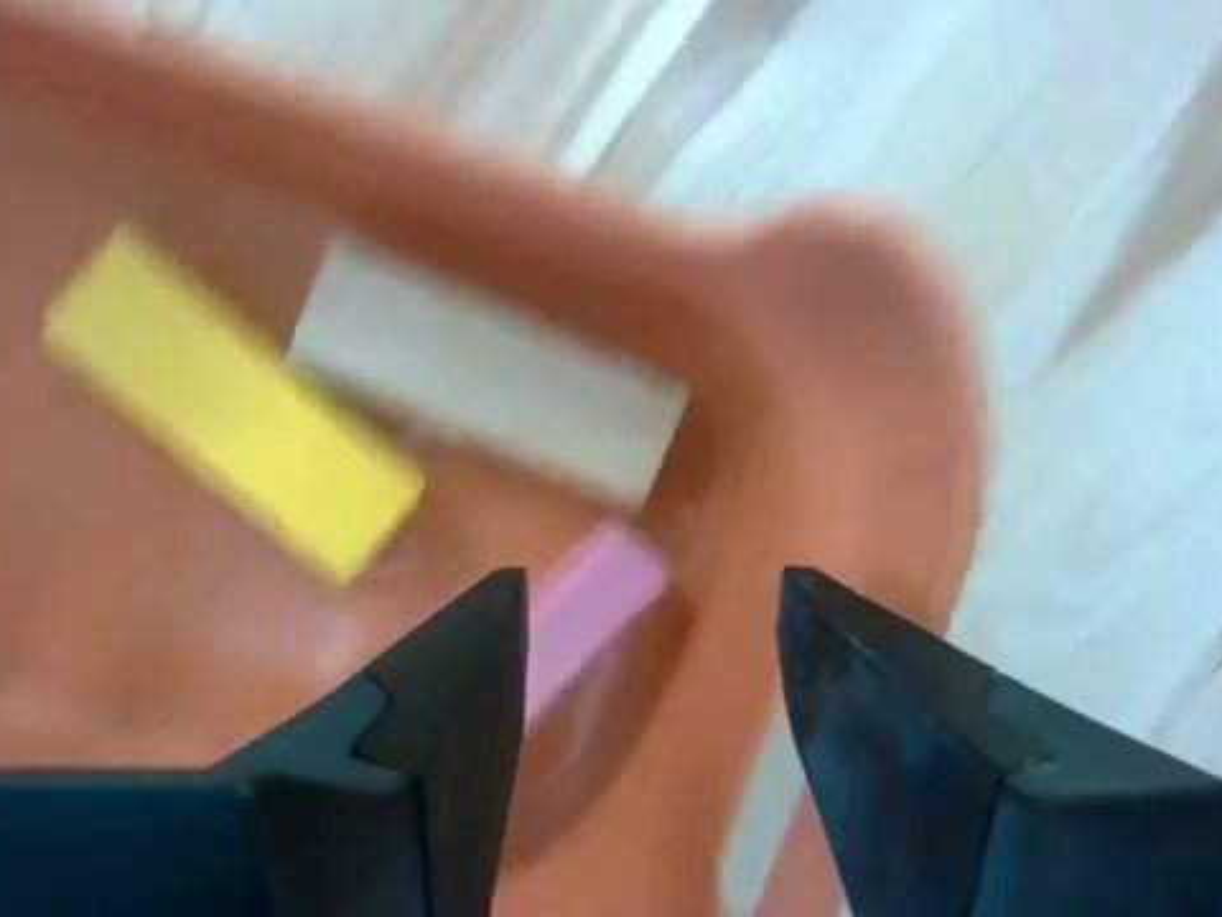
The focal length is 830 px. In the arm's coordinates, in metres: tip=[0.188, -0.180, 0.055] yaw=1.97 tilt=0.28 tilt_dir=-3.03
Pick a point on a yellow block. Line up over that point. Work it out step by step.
Yellow block: pixel (148, 334)
Spot straight below the gripper: (607, 530)
Error right in the image ≈ -0.088 m
Error up in the image ≈ 0.040 m
Image right, in the arm's axes = (cos(yaw), sin(yaw)) = (cos(1.97), sin(1.97)) = (-0.389, 0.921)
Image up, in the arm's axes = (-sin(yaw), cos(yaw)) = (-0.921, -0.389)
Move = error right × image right + error up × image up = -0.088 × (-0.389, 0.921) + 0.040 × (-0.921, -0.389) = (-0.003, -0.097) m
Goal = tip + move = (0.188, -0.180) + (-0.003, -0.097) = (0.185, -0.277) m
Length of the move = √((-0.003)² + (-0.097)²) = 0.097 m
Lined up to begin with (within 0.02 m)? 0.097 ≥ 0.02, so no
